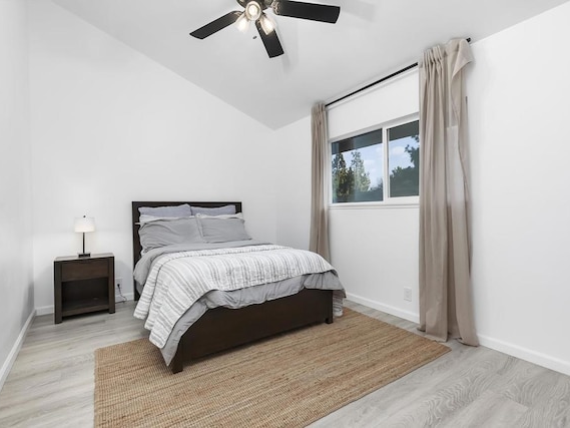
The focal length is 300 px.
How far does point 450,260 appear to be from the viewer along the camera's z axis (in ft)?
7.79

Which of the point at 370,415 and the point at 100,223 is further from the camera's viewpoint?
the point at 100,223

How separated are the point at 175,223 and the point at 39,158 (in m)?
1.47

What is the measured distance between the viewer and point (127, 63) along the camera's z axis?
360 cm

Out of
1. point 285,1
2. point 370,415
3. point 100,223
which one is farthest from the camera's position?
point 100,223

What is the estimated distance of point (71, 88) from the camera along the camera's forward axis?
3283 mm

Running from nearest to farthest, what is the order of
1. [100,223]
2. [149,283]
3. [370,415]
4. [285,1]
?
[370,415] → [285,1] → [149,283] → [100,223]

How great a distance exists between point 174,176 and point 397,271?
289 cm

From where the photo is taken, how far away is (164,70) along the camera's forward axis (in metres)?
3.83

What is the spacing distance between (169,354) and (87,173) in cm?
246

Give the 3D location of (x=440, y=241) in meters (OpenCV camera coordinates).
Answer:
(1.25, 0.22, 2.40)

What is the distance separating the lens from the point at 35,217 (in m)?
3.10

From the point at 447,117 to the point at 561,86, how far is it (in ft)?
2.24

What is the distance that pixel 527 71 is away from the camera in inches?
79.6

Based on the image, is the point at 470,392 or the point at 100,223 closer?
the point at 470,392

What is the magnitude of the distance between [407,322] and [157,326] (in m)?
2.12

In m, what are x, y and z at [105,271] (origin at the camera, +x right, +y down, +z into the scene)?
(-1.79, 0.57, 3.05)

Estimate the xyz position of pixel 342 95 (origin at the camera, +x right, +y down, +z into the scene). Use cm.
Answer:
(66, -137, 346)

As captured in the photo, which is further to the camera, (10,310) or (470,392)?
(10,310)

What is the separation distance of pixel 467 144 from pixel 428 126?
1.13 ft

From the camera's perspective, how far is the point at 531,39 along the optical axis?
6.56 ft

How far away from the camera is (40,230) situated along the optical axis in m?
3.13

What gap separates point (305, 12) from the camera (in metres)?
2.07
